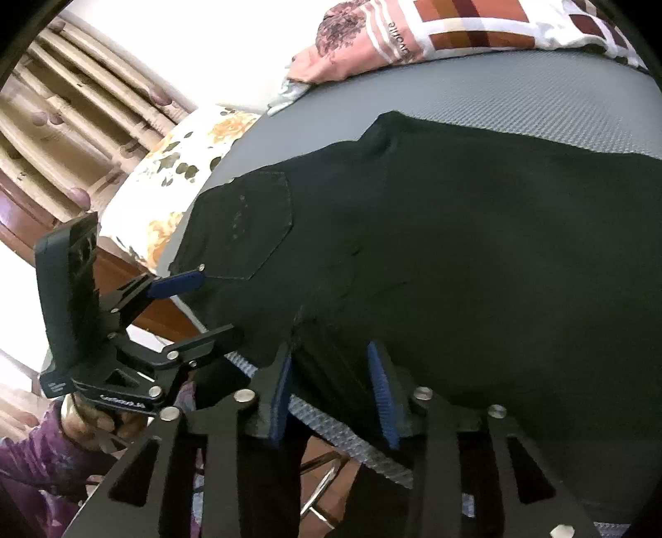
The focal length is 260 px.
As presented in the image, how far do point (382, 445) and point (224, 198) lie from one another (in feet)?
0.95

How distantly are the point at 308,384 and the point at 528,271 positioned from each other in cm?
13.1

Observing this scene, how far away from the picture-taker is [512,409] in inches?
3.00

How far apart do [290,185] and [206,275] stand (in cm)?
13.4

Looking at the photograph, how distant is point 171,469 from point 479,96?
323 mm

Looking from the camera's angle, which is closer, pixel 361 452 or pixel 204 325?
pixel 361 452

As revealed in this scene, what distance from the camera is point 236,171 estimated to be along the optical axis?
17.16 inches

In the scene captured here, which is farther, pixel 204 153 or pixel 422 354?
pixel 204 153

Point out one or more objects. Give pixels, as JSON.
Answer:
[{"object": "brown curtain", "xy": [83, 104]}]

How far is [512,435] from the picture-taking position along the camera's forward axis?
0.173ft

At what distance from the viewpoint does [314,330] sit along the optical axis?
0.490 feet

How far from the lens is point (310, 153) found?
0.22 m

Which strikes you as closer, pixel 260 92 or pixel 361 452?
pixel 361 452

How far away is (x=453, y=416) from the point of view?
65 millimetres

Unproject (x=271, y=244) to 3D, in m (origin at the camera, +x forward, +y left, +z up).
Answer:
(0.214, 0.051, 0.030)

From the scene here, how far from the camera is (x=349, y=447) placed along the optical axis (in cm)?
11.4

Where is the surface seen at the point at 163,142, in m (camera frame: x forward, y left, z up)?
(0.631, 0.563, 0.462)

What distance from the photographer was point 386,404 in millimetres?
82
